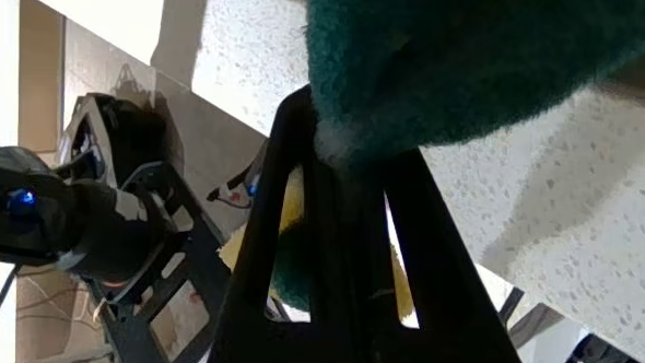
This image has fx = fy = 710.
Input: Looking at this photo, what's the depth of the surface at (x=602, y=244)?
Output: 30.0 cm
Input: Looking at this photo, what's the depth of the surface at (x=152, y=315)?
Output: 64.6 cm
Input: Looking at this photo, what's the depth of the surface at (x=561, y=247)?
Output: 31.6 cm
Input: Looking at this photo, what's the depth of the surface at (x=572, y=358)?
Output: 104.5 cm
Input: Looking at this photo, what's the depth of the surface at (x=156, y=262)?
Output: 64.3 cm
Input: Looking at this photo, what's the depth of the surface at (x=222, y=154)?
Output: 225.8 cm
